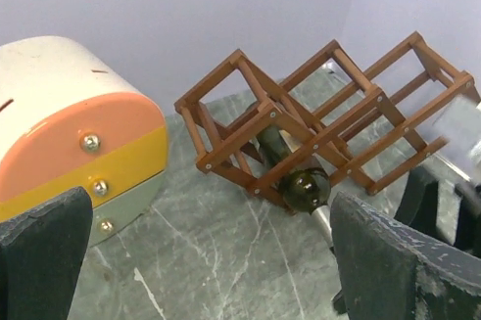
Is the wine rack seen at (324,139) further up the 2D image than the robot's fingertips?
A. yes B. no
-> A. yes
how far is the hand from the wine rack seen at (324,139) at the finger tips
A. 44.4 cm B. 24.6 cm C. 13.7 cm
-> A. 44.4 cm
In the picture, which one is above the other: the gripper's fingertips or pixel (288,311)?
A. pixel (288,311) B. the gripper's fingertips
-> B. the gripper's fingertips
